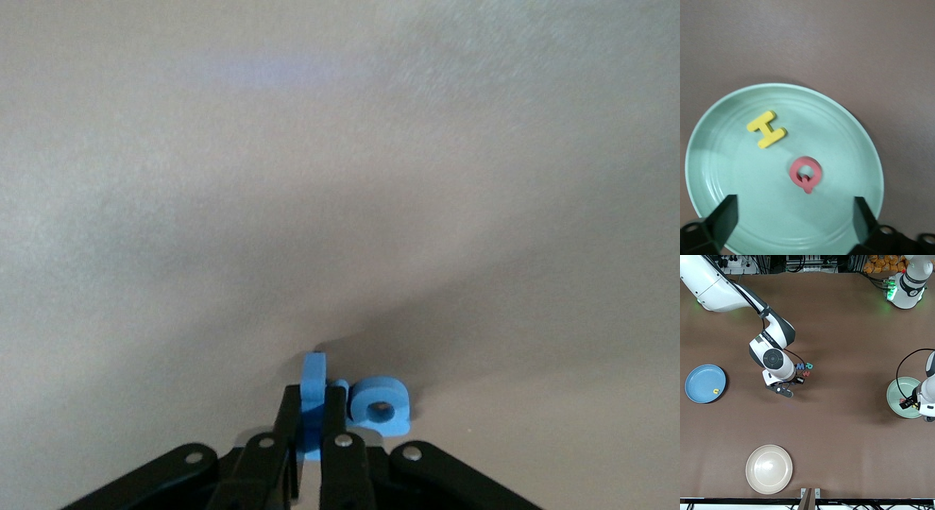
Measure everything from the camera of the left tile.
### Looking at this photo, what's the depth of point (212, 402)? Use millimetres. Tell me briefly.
The camera sees point (212, 402) at a depth of 174 millimetres.

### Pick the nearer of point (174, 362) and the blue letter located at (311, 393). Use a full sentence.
When point (174, 362) and the blue letter located at (311, 393) are compared by distance to the camera, the closer is the blue letter located at (311, 393).

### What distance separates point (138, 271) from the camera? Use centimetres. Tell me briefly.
Along the camera's viewing axis, point (138, 271) is 15.7 centimetres out.

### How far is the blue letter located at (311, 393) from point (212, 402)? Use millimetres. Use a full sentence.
The blue letter located at (311, 393) and point (212, 402) sit about 55 millimetres from each other.

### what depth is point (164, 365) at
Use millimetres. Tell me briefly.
Point (164, 365) has a depth from the camera of 169 millimetres.

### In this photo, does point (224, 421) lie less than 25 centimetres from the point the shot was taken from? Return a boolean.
True

